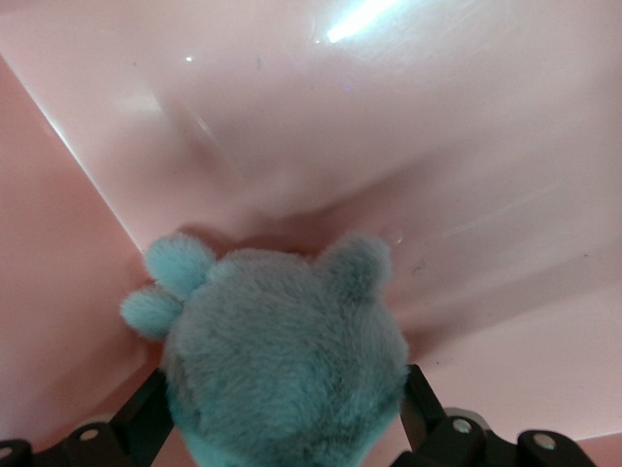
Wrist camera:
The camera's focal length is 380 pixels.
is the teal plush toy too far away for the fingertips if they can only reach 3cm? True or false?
True.
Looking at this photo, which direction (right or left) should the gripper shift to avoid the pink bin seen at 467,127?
left
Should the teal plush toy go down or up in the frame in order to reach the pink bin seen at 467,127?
up
